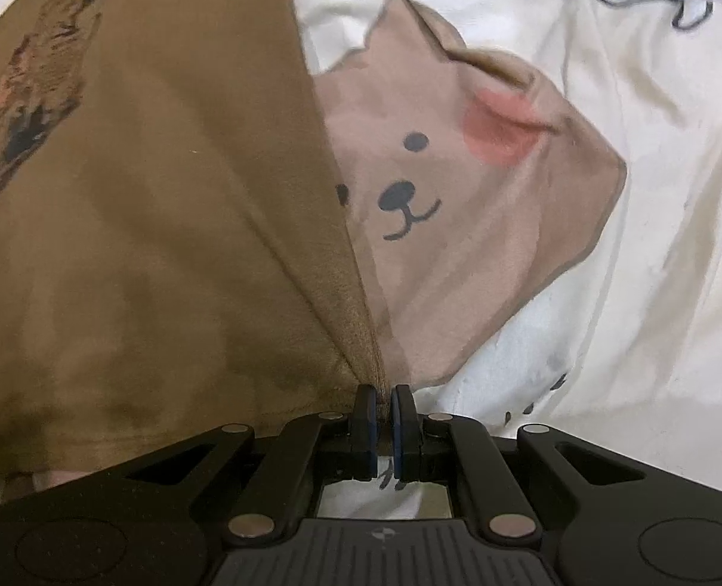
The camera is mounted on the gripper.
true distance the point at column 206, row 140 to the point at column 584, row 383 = 20cm
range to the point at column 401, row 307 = 18cm
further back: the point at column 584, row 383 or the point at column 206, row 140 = The point at column 206, row 140
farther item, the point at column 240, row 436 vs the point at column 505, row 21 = The point at column 505, row 21
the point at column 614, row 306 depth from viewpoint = 15cm
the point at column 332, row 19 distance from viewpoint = 20cm
